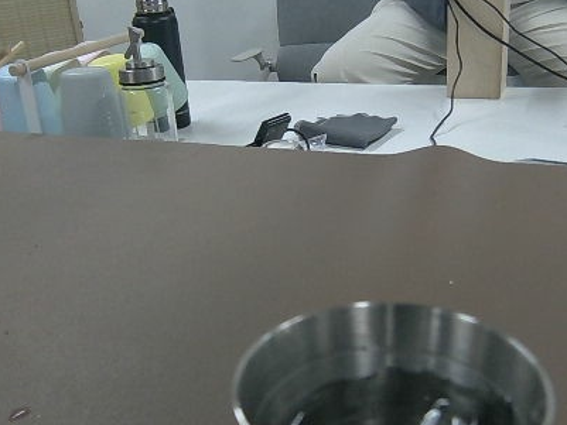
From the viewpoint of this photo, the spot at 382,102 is 116.8 cm away.
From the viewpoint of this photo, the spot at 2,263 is 47.1 cm away.
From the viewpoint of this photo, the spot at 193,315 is 38.7 cm away.
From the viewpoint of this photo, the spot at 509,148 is 89.3 cm away.
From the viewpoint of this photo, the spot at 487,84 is 111.5 cm away.
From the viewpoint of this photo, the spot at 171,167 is 62.4 cm away.
